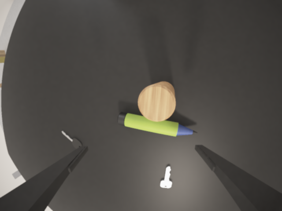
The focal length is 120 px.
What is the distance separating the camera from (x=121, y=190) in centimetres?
21.1

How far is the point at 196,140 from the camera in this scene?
151 mm

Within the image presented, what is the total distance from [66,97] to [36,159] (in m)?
0.341

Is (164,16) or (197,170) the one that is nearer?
(164,16)

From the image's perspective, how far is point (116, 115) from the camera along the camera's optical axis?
17.2 cm

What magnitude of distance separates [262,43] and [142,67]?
17.7 cm

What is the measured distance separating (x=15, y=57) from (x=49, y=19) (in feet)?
0.730

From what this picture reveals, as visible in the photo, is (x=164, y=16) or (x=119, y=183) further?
(x=119, y=183)

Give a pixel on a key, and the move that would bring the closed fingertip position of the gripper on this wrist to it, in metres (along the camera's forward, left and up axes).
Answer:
(166, 181), offset (0.077, -0.041, -0.087)

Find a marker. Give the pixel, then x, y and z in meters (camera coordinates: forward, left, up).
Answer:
[153,125], at (0.144, -0.015, -0.024)

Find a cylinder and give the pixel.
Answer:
[157,101]

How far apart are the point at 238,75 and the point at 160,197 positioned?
0.789 feet

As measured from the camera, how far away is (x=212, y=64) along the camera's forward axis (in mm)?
126

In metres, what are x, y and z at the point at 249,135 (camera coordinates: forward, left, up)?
(0.128, -0.156, -0.043)

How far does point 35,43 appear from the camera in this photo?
0.192m

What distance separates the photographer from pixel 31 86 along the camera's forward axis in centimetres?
22.2

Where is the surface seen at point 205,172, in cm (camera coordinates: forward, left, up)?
(15.7, -10.1, -10.5)

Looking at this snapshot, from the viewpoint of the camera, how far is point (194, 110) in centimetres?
14.3

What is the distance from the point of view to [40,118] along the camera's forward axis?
23.2cm

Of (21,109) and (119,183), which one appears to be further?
(21,109)
